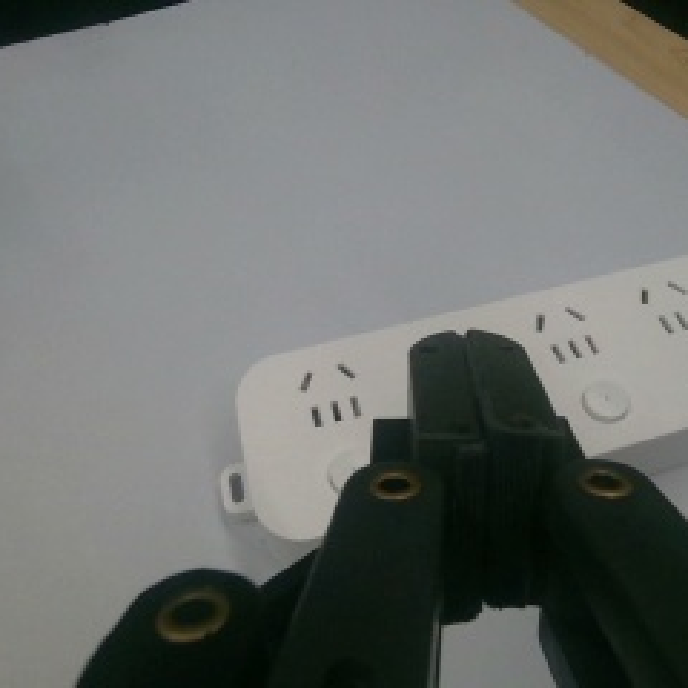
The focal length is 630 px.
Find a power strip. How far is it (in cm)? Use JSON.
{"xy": [649, 379], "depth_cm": 20.6}
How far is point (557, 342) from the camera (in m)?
0.21
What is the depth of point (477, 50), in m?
0.39
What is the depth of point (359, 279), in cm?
27.8
